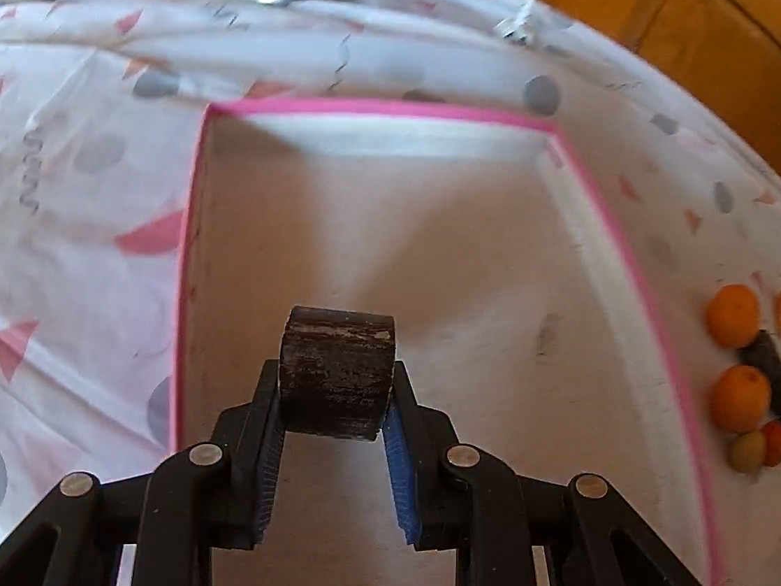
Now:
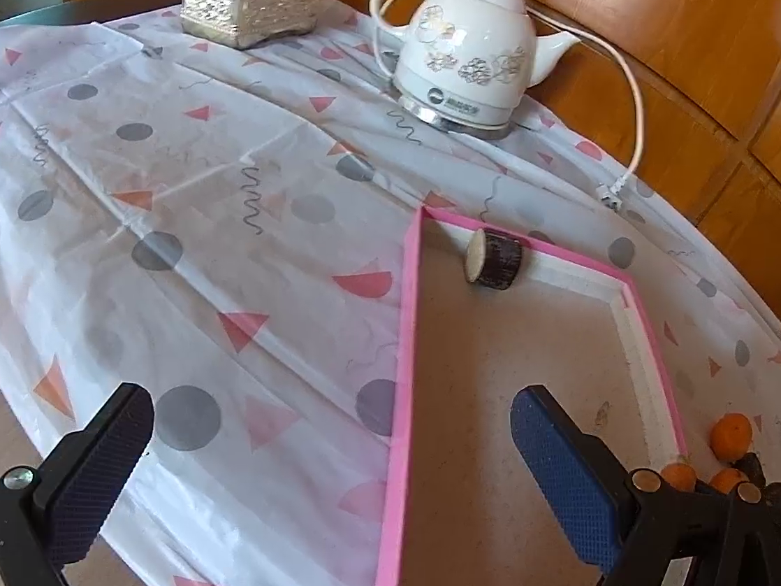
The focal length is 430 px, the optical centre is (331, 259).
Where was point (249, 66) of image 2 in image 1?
[53, 13]
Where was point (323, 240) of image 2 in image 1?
[105, 192]
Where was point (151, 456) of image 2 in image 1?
out of view
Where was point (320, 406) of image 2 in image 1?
[104, 430]
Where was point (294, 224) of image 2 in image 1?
[73, 182]
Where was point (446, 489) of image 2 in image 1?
[296, 519]
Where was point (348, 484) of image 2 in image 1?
hidden
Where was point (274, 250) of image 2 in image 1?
[48, 227]
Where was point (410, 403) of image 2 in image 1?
[174, 429]
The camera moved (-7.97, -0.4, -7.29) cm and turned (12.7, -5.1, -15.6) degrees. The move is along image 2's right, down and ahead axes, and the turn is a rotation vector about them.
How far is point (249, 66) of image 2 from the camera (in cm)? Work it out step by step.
Same point in image 1: (53, 13)
Lens distortion: too large to triangulate
Depth by eye ≈ 43.3 cm
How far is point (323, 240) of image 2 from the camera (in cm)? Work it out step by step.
Same point in image 1: (105, 192)
Lens distortion: too large to triangulate
Depth by eye ≈ 27.3 cm
